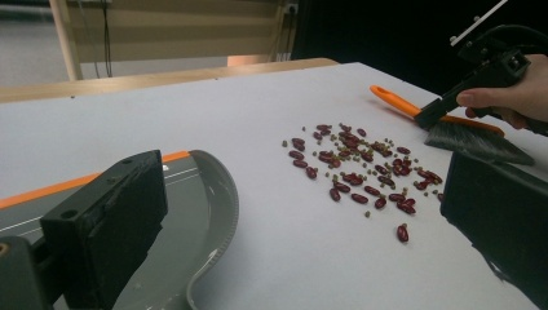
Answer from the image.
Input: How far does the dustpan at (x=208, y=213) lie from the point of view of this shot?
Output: Approximately 21.7cm.
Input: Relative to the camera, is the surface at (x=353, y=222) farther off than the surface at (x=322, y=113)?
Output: No.
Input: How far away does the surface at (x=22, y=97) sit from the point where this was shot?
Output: Approximately 34.3cm.
